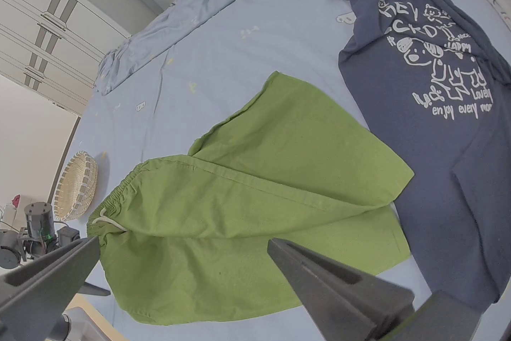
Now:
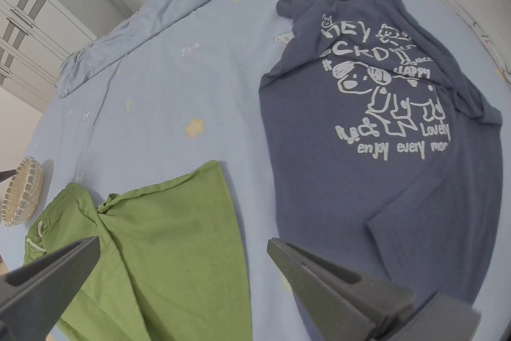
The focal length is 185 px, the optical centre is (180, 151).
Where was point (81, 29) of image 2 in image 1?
[115, 28]
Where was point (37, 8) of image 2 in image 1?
[68, 11]
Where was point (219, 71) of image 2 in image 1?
[291, 50]
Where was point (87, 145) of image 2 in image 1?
[150, 133]
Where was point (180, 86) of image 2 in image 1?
[252, 66]
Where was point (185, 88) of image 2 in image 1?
[258, 67]
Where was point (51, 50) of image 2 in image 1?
[86, 51]
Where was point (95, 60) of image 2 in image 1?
[138, 54]
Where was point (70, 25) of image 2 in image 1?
[103, 25]
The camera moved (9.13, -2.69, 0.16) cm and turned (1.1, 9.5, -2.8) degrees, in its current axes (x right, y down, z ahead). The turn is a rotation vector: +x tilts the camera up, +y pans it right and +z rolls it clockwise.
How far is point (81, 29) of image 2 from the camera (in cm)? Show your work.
Same point in image 1: (115, 28)
Lens distortion: too large to triangulate
Depth by eye ≈ 107.3 cm
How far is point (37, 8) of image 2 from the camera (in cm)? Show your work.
Same point in image 1: (68, 11)
Lens distortion: too large to triangulate
Depth by eye ≈ 87.2 cm
